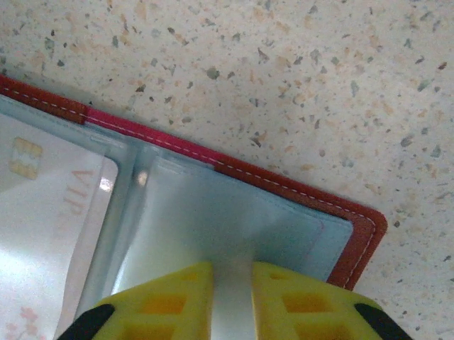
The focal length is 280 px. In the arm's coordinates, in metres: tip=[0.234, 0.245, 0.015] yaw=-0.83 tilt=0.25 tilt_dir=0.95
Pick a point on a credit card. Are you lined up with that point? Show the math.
Credit card: pixel (42, 205)
Where the gripper would land: (232, 275)
Error right in the image ≈ -0.062 m
Error up in the image ≈ 0.024 m
Image right, in the arm's axes = (cos(yaw), sin(yaw)) = (cos(-0.83), sin(-0.83)) = (0.675, -0.738)
Image up, in the arm's axes = (-sin(yaw), cos(yaw)) = (0.738, 0.675)
Move = error right * image right + error up * image up = -0.062 * (0.675, -0.738) + 0.024 * (0.738, 0.675) = (-0.024, 0.062) m
New position = tip + move = (0.234, 0.245) + (-0.024, 0.062) = (0.210, 0.307) m
Distance to move = sqrt((-0.024)^2 + 0.062^2) = 0.066 m
Lined up (within 0.02 m)? 0.066 >= 0.02, so no
